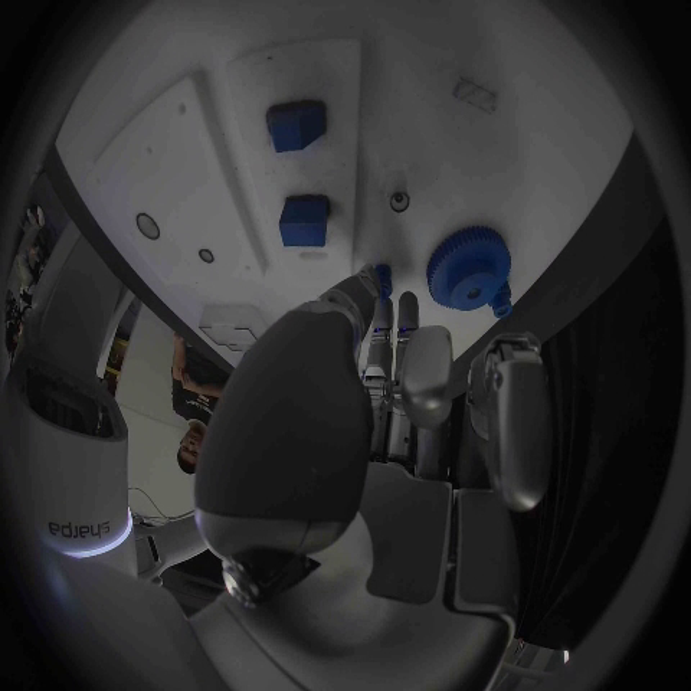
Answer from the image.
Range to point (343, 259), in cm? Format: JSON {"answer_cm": 12.2}
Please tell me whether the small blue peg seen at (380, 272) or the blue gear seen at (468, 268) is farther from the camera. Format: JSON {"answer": "small blue peg"}
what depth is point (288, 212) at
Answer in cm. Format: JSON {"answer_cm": 8.3}
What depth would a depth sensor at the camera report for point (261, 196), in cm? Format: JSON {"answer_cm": 8.4}
